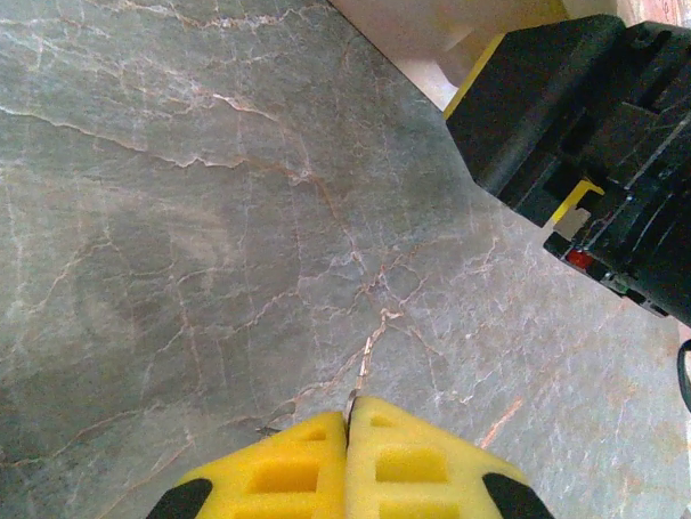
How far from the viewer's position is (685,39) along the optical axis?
0.370 ft

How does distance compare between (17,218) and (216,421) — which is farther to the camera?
(216,421)

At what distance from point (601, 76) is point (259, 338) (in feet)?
0.421

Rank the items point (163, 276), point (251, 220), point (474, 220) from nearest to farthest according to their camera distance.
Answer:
point (163, 276)
point (251, 220)
point (474, 220)

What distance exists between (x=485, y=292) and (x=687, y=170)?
0.135 m

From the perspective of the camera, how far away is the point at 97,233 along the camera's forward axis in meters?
0.110

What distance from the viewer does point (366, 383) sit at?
0.571 ft

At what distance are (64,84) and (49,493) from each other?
0.311 feet

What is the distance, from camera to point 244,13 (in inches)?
5.73

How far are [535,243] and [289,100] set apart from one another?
0.686 ft

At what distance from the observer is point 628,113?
0.377ft

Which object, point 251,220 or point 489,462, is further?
point 251,220

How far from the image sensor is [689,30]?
11.3 centimetres

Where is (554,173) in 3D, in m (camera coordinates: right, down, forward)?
(0.062, -0.025, 0.133)

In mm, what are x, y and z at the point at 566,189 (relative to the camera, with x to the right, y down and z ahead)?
(66, -21, 135)

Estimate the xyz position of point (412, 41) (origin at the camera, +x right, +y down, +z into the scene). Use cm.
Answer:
(2.7, -9.0, 18.3)

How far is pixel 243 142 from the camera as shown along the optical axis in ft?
0.465

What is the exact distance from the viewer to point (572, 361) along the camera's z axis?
334 mm

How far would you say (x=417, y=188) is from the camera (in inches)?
8.16

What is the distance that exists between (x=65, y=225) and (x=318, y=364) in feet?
0.294

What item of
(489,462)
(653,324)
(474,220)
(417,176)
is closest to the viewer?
(489,462)

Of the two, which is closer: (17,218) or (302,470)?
(302,470)

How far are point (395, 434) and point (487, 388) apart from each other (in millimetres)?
185
